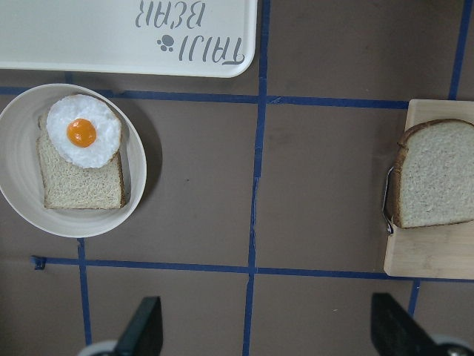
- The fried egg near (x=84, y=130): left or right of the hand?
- Left
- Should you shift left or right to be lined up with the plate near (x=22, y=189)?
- Left
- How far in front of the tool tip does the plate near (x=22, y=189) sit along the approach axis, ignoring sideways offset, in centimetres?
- 30 centimetres
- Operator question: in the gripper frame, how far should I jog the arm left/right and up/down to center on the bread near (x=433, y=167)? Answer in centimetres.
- Right: 23 centimetres / up: 4 centimetres
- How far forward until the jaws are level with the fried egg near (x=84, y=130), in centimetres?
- 27 centimetres
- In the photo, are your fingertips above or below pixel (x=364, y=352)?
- Above
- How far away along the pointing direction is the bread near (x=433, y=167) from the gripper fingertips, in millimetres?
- 272 millimetres
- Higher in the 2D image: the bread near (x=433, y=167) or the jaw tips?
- The bread near (x=433, y=167)
